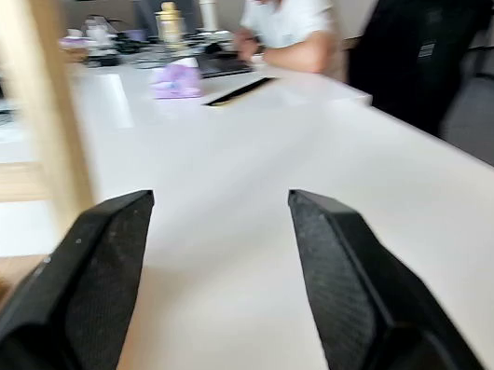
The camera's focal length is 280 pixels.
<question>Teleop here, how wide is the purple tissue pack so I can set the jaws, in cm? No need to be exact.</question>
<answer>12</answer>
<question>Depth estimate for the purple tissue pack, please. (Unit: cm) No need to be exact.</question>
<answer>69</answer>
